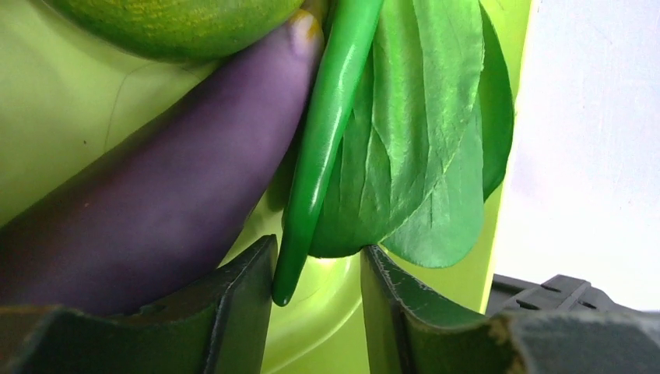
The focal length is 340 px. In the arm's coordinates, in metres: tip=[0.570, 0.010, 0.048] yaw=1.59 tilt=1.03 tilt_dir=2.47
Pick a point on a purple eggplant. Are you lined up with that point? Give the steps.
Purple eggplant: pixel (134, 229)
Going straight down, the gripper lands at: (317, 244)
Gap right in the picture ≈ -0.074 m
Gap up in the picture ≈ 0.020 m
Picture right, in the arm's axes = (cos(yaw), sin(yaw)) = (cos(1.59), sin(1.59)) = (-0.019, 1.000)
Picture up, in the arm's axes = (-sin(yaw), cos(yaw)) = (-1.000, -0.019)
Move = gap right · picture right + gap up · picture up = -0.074 · (-0.019, 1.000) + 0.020 · (-1.000, -0.019) = (-0.019, -0.074) m
Goal = tip + move = (0.570, 0.010) + (-0.019, -0.074) = (0.551, -0.064) m
Length of the move = √((-0.019)² + (-0.074)²) = 0.076 m
Lined up (within 0.02 m)? 0.076 ≥ 0.02, so no
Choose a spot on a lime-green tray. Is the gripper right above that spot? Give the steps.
Lime-green tray: pixel (83, 91)
Going straight down, the gripper lands at: (317, 244)
Gap right in the picture ≈ -0.076 m
Gap up in the picture ≈ 0.058 m
Picture right, in the arm's axes = (cos(yaw), sin(yaw)) = (cos(1.59), sin(1.59)) = (-0.019, 1.000)
Picture up, in the arm's axes = (-sin(yaw), cos(yaw)) = (-1.000, -0.019)
Move = gap right · picture right + gap up · picture up = -0.076 · (-0.019, 1.000) + 0.058 · (-1.000, -0.019) = (-0.057, -0.077) m
Goal = tip + move = (0.570, 0.010) + (-0.057, -0.077) = (0.513, -0.067) m
Length of the move = √((-0.057)² + (-0.077)²) = 0.096 m
Lined up (within 0.02 m)? 0.096 ≥ 0.02, so no
